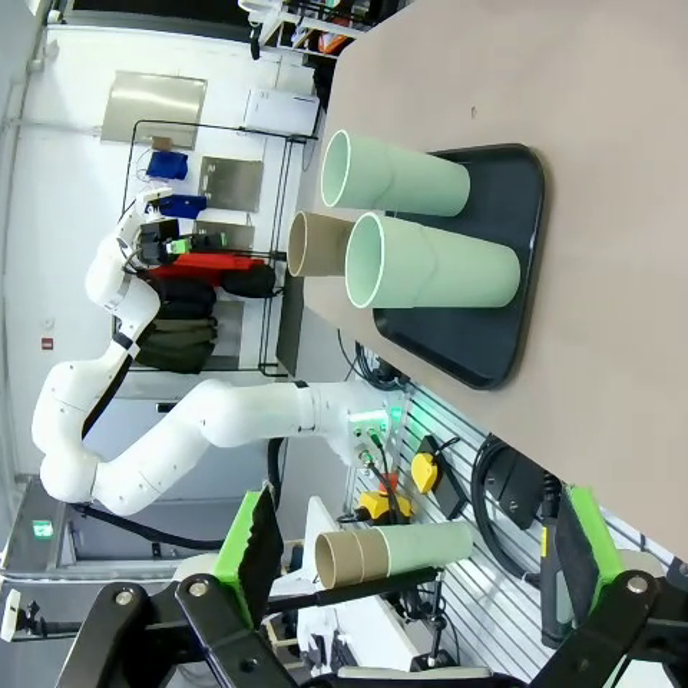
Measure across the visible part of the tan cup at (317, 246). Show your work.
True size ~ 7.7 cm
Opposite edges: (312, 275), (324, 216)
Apparent size = sqrt((324 - 312)**2 + (275 - 216)**2) = 60 px
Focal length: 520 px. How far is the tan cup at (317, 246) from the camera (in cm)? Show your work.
Depth = focal length * true size / apparent size = 520 * 7.7 / 60 = 66.7 cm
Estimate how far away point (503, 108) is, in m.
0.529
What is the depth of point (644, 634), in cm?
8.6
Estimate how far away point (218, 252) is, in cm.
389.5
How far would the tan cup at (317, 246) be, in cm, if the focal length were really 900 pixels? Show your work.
Depth = focal length * true size / apparent size = 900 * 7.7 / 60 = 115.5 cm
